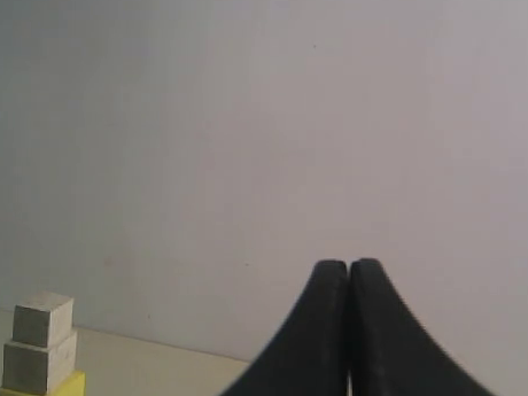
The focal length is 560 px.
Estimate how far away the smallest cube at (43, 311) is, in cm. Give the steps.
Physical span ≈ 5.7 cm
Endpoints: (40, 345), (46, 292)
Span in pixels = √((46 - 40)² + (345 - 292)²) = 53 px
Depth = focal length · physical span / span in pixels = 560 · 5.7 / 53 = 60.2 cm
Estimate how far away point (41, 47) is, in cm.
93.2
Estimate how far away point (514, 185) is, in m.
0.861
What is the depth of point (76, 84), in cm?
93.3
